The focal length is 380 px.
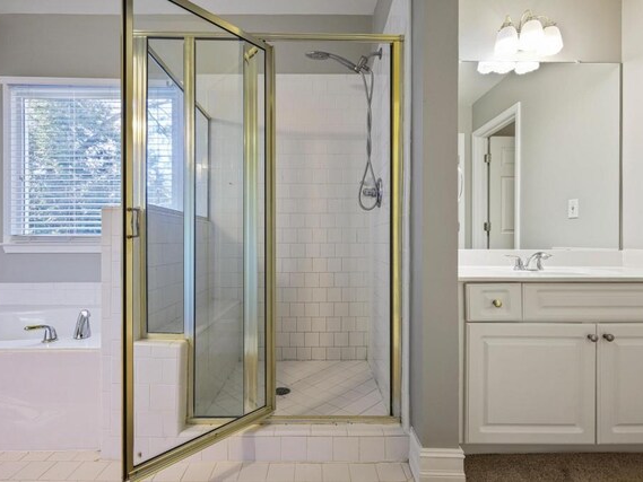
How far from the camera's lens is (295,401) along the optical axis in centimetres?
203

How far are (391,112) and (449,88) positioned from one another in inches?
13.7

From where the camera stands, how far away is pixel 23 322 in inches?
96.8

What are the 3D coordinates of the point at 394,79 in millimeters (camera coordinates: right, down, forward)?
(346, -758, 1782)

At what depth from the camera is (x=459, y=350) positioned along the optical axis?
1629 millimetres

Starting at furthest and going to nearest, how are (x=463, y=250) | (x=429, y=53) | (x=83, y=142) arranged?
(x=83, y=142), (x=463, y=250), (x=429, y=53)

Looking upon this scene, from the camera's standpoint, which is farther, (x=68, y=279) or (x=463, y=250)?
(x=68, y=279)

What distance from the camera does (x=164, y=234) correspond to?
156 cm

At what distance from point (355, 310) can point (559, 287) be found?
57.2 inches

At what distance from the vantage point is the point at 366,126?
2.74 meters

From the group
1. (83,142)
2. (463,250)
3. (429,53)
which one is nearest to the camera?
(429,53)

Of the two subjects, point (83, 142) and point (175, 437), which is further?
point (83, 142)

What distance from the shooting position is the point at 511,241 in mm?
2189

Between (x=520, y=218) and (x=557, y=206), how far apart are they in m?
0.23

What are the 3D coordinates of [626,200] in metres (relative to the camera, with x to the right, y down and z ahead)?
(1.74, -0.23, 2.14)

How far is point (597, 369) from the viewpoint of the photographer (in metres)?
1.63

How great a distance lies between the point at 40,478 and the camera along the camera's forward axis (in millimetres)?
1597

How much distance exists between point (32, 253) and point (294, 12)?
254 centimetres

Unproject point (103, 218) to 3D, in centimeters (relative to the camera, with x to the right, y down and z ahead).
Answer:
(-96, -10, 171)

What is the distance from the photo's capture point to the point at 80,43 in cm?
274

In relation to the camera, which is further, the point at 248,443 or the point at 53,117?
the point at 53,117

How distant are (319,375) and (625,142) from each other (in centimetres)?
229

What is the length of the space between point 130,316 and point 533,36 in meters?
2.46
